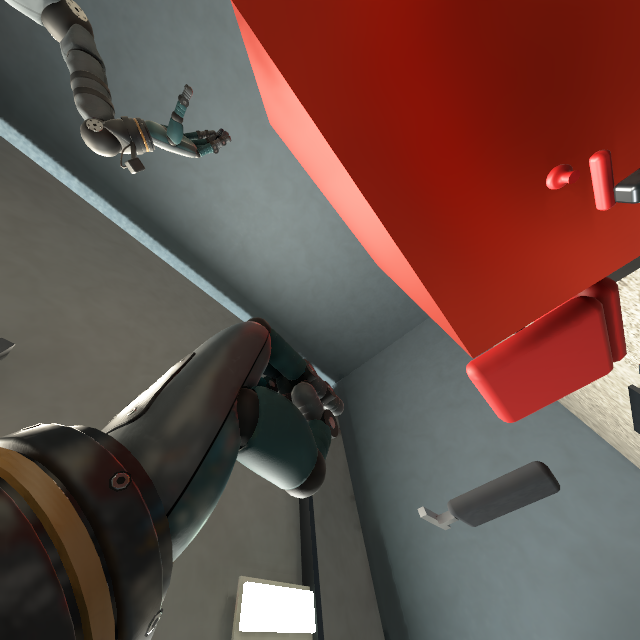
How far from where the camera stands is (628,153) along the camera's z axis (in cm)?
53.6

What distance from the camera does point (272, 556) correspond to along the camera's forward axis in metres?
3.071

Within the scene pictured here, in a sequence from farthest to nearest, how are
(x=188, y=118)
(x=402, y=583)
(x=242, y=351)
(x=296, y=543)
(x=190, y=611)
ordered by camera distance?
(x=188, y=118)
(x=402, y=583)
(x=296, y=543)
(x=190, y=611)
(x=242, y=351)

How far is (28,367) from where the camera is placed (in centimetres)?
239.4

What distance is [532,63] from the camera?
43.7 centimetres

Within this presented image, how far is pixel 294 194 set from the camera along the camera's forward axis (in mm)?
4922

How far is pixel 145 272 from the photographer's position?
451.4cm

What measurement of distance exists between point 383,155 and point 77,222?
5610mm

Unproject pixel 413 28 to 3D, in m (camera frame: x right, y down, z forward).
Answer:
(0.154, -0.480, 0.396)

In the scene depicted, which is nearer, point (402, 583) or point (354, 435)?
point (402, 583)

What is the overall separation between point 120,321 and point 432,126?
434.8cm

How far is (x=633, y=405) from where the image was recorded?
2104 mm

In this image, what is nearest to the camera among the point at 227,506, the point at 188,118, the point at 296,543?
the point at 227,506

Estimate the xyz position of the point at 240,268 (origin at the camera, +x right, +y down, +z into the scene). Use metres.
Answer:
(-1.836, -1.189, 5.561)

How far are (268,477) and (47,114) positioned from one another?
675.6 centimetres

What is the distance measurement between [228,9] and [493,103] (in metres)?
5.502

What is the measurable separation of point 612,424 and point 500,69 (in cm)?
425.4

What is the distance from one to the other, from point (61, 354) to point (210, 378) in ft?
12.648

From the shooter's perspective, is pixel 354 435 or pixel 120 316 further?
pixel 354 435

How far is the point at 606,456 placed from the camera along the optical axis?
3264mm

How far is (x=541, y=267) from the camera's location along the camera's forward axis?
0.660 metres

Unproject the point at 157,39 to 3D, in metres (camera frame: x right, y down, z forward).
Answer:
(-2.462, -4.250, 3.648)

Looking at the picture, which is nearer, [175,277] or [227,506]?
[227,506]
